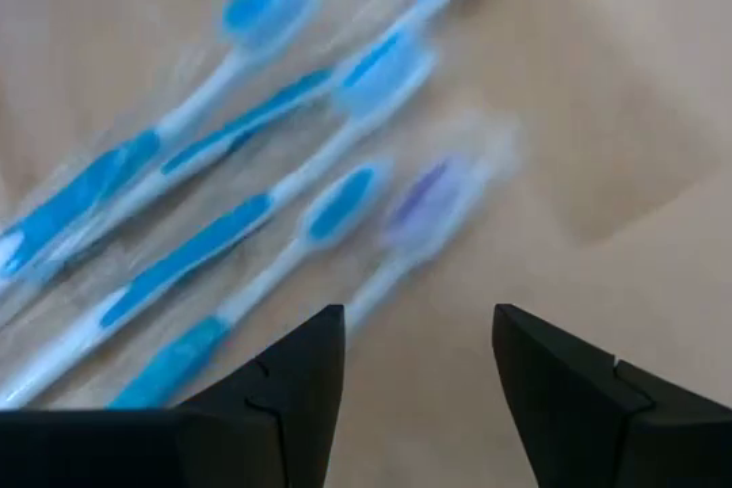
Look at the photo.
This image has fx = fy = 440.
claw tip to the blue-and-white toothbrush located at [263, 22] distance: 117 mm
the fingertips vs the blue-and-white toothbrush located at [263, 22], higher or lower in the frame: lower
